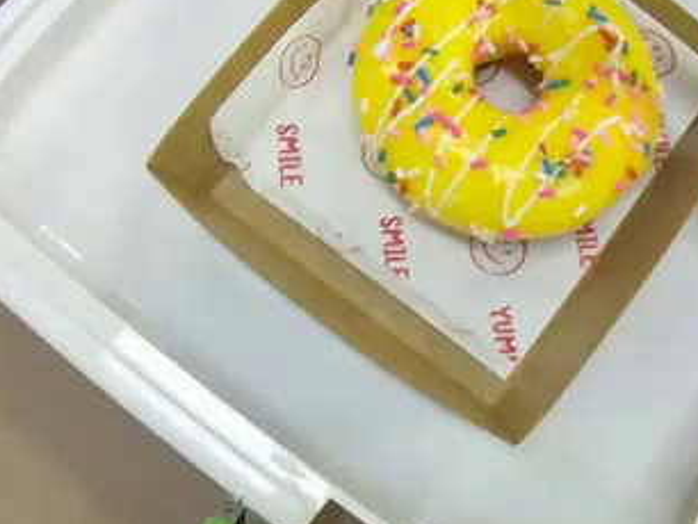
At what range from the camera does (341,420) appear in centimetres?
23.7

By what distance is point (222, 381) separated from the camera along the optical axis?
239 mm

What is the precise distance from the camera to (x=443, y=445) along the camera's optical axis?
9.29 inches

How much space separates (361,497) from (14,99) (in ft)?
0.540

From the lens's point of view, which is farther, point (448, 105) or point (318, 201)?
point (318, 201)

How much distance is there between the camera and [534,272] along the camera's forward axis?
245 millimetres

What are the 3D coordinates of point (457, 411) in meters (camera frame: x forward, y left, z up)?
(0.229, -0.030, -0.042)

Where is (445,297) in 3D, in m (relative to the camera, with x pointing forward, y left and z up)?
(0.245, -0.029, -0.010)

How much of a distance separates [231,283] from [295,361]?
30 mm

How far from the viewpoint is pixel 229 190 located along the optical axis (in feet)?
0.806

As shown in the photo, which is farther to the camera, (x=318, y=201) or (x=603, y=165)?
(x=318, y=201)

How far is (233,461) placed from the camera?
22.0cm

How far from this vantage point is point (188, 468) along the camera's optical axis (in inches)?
9.61

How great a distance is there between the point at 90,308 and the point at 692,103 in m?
0.195

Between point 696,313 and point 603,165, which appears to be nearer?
point 603,165

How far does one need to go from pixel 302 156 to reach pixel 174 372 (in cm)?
7.6

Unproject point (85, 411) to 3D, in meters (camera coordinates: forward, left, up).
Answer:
(0.248, 0.083, -0.046)

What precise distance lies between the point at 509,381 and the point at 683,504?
0.067m

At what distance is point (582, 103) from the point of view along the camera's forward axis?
0.227 meters

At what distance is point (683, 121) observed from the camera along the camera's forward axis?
244 mm

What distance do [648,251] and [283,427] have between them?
11.7 centimetres
